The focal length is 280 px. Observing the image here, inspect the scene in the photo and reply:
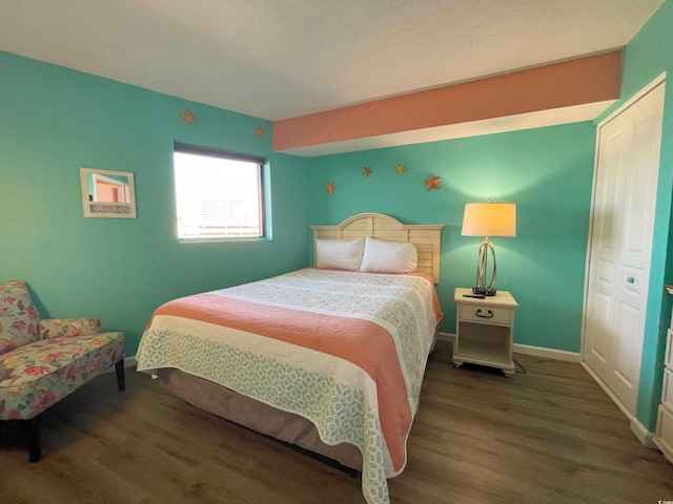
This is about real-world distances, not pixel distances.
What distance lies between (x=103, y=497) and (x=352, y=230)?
9.49ft

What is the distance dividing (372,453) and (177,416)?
1.41 metres

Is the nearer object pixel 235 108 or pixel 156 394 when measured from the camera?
pixel 156 394

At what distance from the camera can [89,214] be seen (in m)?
2.22

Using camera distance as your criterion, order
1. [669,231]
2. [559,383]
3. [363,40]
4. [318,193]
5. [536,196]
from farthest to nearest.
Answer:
1. [318,193]
2. [536,196]
3. [559,383]
4. [363,40]
5. [669,231]

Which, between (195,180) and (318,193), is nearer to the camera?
(195,180)

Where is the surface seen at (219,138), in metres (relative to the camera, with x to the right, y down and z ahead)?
(-1.23, -1.20, 2.92)

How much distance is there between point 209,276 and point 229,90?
181 centimetres

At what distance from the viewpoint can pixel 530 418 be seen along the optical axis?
177cm

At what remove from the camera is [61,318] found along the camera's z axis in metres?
2.12

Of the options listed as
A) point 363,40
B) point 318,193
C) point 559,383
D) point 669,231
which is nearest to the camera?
point 669,231

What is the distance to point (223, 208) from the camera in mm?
3193

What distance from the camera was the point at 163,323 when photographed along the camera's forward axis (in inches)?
69.6

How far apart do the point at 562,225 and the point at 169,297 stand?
12.1 feet

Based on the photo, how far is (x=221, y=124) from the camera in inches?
115

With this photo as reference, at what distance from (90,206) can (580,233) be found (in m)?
4.11

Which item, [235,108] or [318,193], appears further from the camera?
[318,193]

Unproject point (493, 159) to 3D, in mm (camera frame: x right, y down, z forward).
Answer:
(1535, -909, 2719)

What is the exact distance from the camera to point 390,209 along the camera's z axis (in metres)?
3.27

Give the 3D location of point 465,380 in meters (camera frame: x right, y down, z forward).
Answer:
(1.03, 1.03, 2.23)

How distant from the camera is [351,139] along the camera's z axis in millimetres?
2896

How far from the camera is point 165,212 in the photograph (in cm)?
262

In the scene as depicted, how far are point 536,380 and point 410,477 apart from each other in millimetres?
1498
